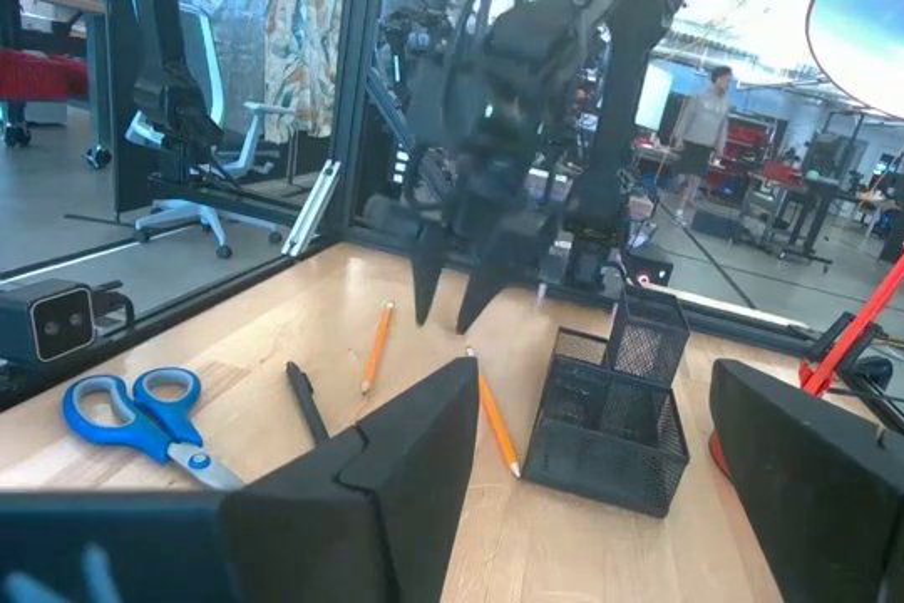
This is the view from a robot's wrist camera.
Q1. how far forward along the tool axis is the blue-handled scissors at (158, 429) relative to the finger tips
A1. About 7.7 in.

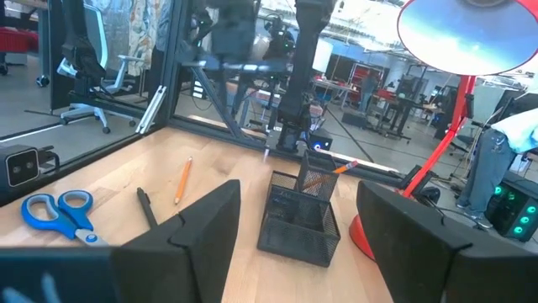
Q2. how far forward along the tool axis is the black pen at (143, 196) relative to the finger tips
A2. About 10.9 in.

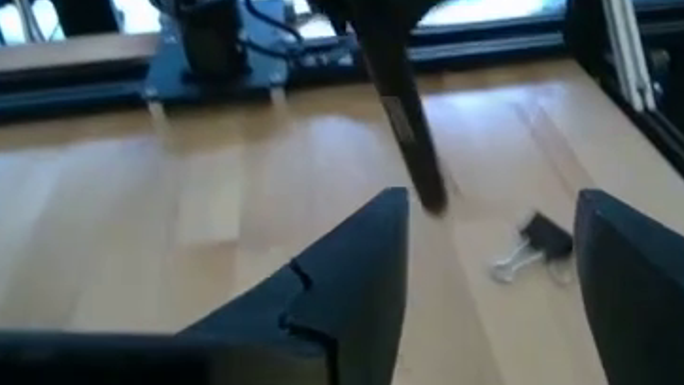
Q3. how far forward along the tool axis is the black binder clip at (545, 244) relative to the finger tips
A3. About 9.8 in.

